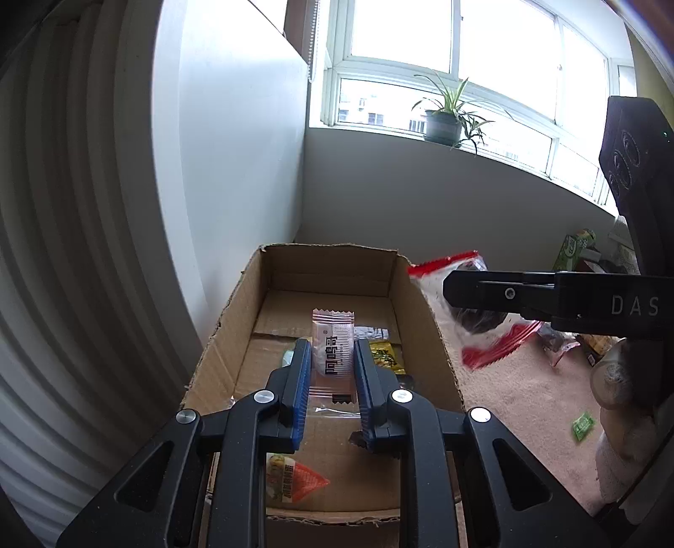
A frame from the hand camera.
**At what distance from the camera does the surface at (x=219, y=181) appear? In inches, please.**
9.7 inches

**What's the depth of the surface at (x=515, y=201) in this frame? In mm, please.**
734 millimeters

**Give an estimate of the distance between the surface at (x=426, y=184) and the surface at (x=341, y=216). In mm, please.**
299 millimeters

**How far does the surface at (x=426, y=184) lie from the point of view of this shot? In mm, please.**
745 millimeters

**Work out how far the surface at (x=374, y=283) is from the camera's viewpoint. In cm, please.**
30.9 centimeters

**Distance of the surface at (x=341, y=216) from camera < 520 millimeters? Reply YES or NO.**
NO

